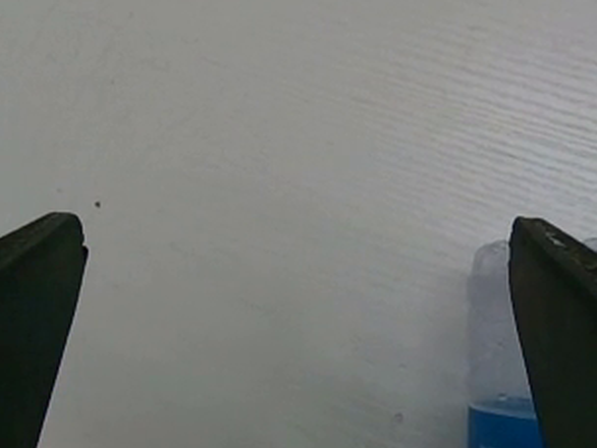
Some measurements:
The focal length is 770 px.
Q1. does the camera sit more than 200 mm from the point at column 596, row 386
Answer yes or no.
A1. no

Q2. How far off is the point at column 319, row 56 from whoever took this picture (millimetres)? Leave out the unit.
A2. 284

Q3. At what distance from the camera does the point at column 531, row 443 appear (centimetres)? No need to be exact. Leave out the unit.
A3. 19

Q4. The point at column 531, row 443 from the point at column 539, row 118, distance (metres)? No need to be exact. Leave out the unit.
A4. 0.12

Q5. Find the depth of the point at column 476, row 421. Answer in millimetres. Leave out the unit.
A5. 211

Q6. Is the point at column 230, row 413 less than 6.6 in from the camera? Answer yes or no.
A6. no

